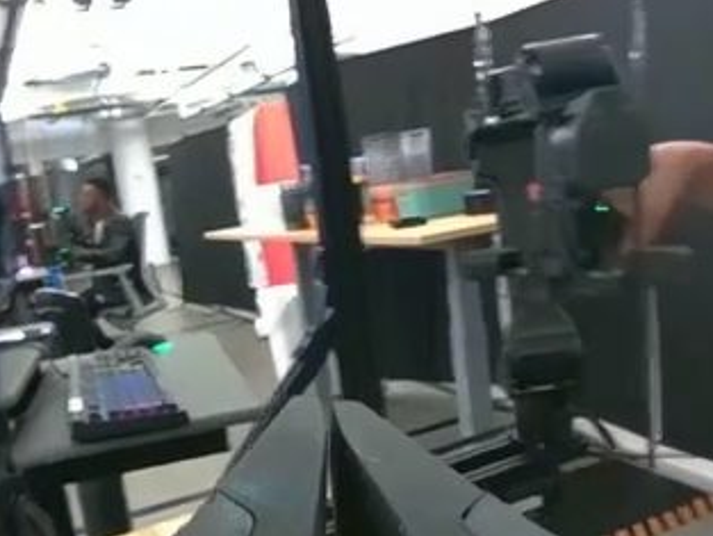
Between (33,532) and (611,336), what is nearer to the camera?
(33,532)

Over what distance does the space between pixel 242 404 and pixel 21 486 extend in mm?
416

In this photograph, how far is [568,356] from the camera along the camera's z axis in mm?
822

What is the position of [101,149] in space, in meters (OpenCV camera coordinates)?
(-1.649, -0.764, 4.617)

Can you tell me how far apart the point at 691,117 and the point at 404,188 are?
92.8 centimetres

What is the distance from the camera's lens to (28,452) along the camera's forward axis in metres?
0.89

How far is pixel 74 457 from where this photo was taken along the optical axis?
89.5 centimetres

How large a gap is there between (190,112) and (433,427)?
2.73 meters

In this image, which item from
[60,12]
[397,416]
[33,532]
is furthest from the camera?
[60,12]

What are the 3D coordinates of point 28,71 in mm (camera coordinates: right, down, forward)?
(-2047, -1225, 4418)

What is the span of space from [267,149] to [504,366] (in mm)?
3362

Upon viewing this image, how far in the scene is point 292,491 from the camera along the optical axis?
0.240 ft

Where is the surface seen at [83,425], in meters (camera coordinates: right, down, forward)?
(-0.352, 0.202, 0.905)

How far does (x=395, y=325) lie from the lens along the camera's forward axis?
3614mm

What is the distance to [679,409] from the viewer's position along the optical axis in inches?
107.52

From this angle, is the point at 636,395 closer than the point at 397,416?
Yes

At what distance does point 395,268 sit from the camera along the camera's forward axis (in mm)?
3537

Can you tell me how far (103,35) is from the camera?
179.04 inches

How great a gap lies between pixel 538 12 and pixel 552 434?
2434 mm

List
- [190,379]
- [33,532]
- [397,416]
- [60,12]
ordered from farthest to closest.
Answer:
1. [60,12]
2. [397,416]
3. [190,379]
4. [33,532]

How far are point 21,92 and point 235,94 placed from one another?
1.35 metres

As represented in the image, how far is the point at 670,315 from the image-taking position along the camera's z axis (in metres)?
2.70

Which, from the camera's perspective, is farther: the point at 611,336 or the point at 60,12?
the point at 60,12
